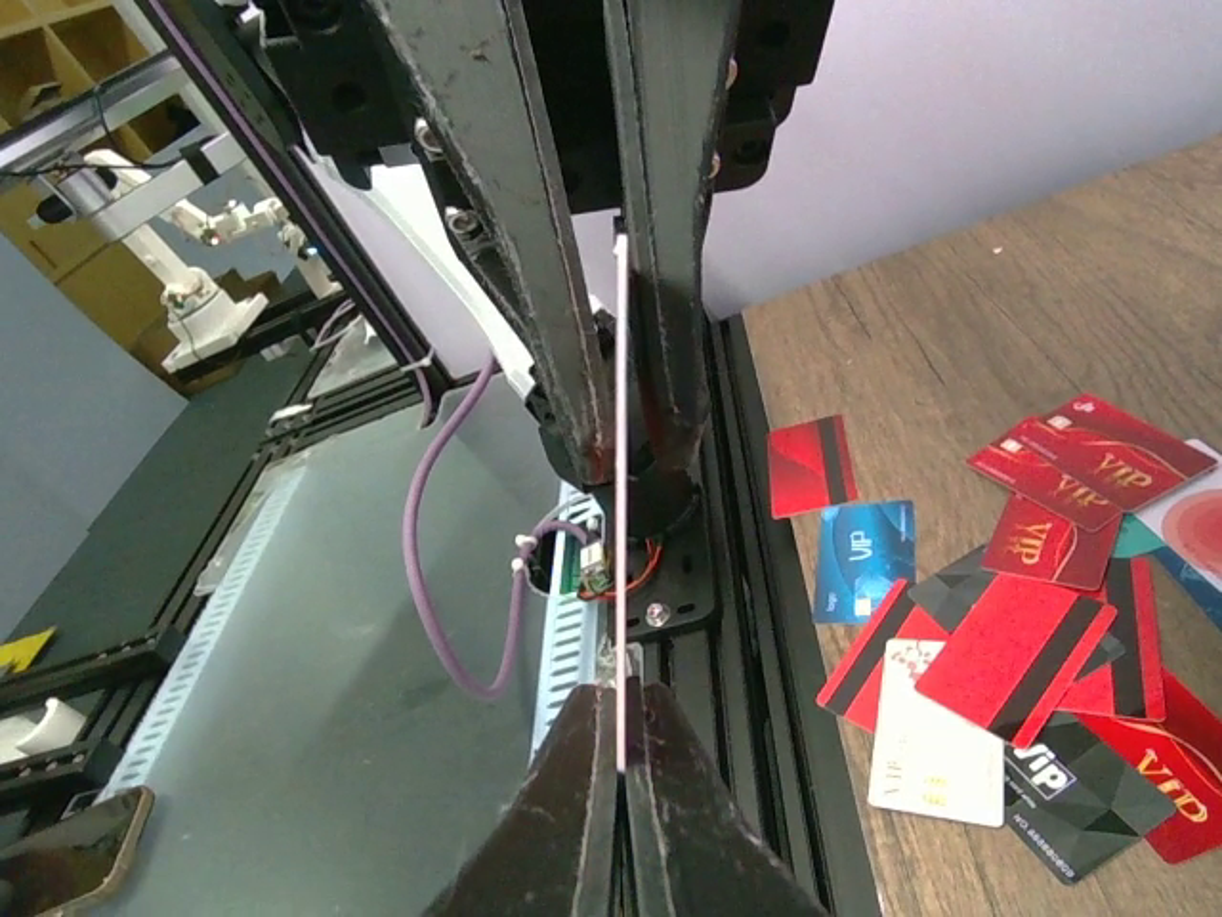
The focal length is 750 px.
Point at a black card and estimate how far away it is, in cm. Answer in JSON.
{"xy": [1079, 807], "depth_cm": 29.4}
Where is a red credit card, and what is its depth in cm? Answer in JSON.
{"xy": [1089, 438], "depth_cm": 41.7}
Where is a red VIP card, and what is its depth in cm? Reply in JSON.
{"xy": [1037, 543], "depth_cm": 38.2}
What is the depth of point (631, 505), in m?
0.471
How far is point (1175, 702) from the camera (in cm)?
30.6
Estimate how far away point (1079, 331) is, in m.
0.480
